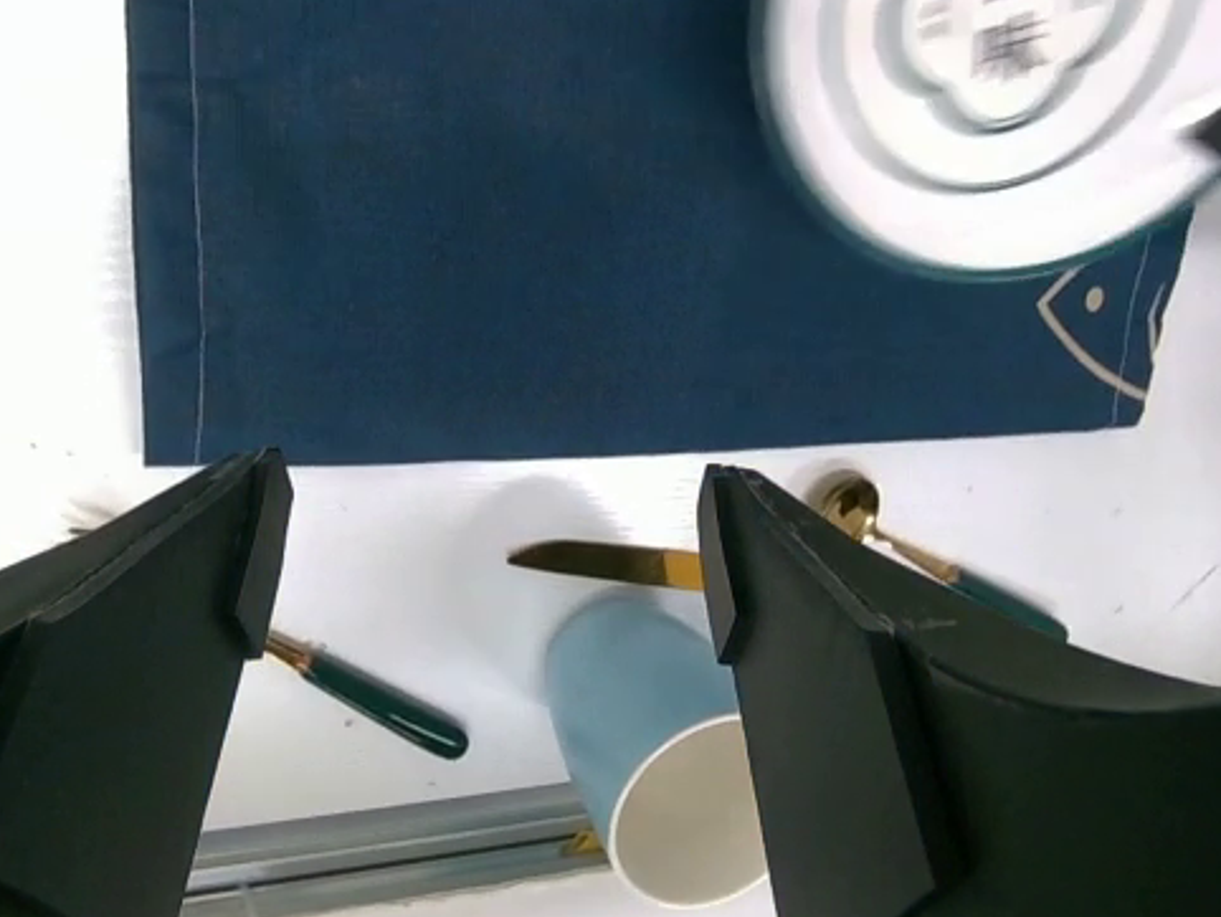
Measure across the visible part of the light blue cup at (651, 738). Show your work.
True size ≈ 12.2 cm
Edges: (616, 595), (693, 905)
Size in the image = √((693 − 616)² + (905 − 595)²) = 319 px
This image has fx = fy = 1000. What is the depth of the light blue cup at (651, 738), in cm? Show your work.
Depth = focal length × true size / size in the image = 1000 × 12.2 / 319 = 38.2 cm
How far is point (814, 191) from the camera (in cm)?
32.0
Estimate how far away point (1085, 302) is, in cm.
46.1
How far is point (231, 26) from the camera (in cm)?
31.9
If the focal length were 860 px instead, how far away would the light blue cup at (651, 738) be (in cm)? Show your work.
Depth = focal length × true size / size in the image = 860 × 12.2 / 319 = 32.9 cm
